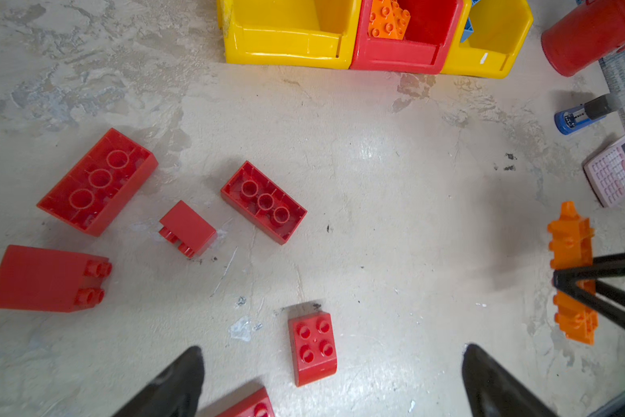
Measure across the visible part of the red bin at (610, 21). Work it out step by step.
Actual span ≈ 8.5 cm
Opposite edges: (579, 5), (610, 51)
Apparent span = sqrt((610 - 579)^2 + (51 - 5)^2) = 55 px
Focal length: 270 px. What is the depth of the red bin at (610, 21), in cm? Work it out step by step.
Distance from the camera = focal length * actual span / apparent span = 270 * 8.5 / 55 = 41.7 cm
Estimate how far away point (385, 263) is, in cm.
26.9
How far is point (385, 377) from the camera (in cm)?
24.2
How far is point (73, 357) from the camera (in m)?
0.174
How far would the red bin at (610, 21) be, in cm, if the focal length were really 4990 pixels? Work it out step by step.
Distance from the camera = focal length * actual span / apparent span = 4990 * 8.5 / 55 = 771.2 cm
